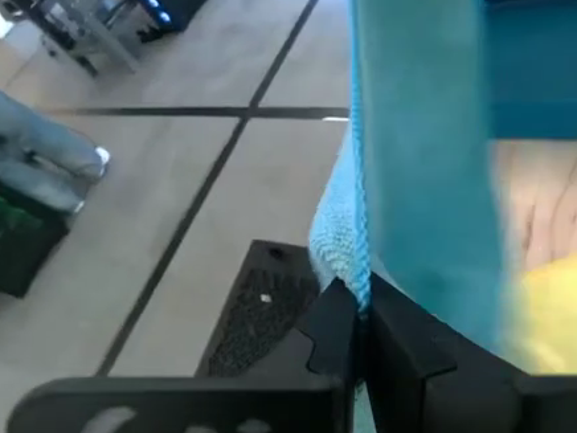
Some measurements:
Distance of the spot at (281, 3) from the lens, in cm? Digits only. 278.3
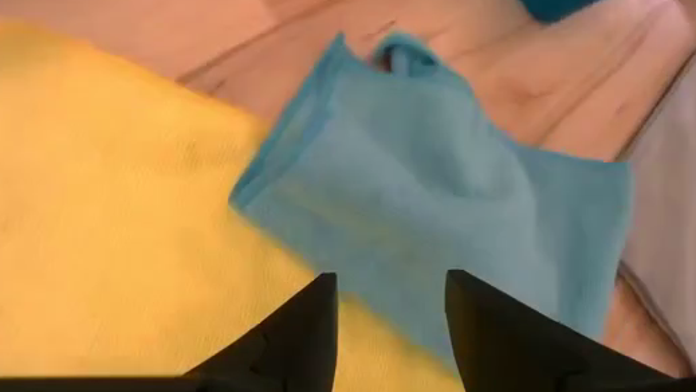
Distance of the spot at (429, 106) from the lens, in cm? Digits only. 22.7
